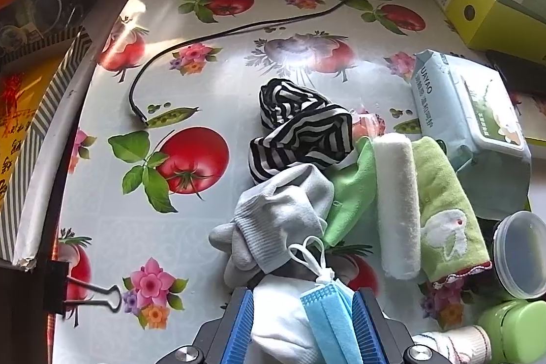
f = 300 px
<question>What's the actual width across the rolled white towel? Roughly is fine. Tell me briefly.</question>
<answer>Something like 29 mm.</answer>
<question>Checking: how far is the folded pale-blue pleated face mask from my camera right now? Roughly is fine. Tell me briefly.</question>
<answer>About 165 mm.</answer>
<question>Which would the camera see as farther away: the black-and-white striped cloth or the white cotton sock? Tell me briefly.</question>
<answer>The black-and-white striped cloth is the farther one.</answer>
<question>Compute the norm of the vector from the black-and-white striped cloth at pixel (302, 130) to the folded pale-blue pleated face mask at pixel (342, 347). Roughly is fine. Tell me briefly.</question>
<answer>~159 mm</answer>
